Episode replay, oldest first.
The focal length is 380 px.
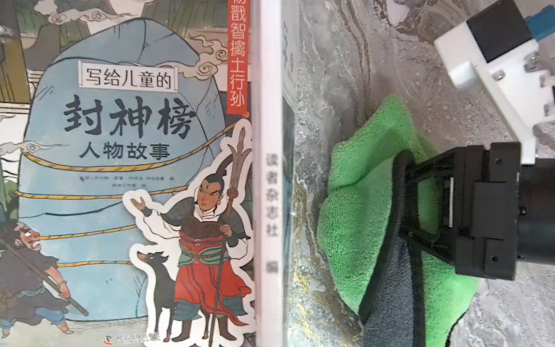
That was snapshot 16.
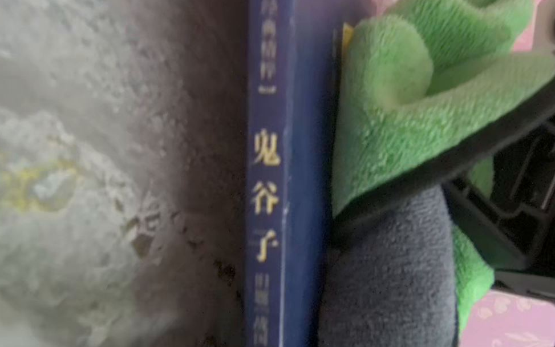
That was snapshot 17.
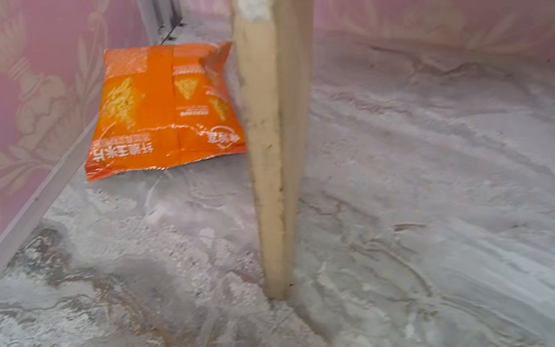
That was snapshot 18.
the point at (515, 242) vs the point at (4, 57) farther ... point at (4, 57)
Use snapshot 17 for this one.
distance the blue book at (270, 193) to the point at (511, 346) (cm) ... 72.4
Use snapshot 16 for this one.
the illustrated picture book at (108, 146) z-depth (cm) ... 24.7
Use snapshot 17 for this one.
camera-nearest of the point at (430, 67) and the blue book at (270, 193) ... blue book at (270, 193)
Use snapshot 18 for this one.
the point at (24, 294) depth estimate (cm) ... 25.7
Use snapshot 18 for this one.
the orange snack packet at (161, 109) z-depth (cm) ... 30.8
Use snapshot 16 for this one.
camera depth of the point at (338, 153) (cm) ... 26.8
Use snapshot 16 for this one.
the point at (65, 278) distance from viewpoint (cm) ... 24.1
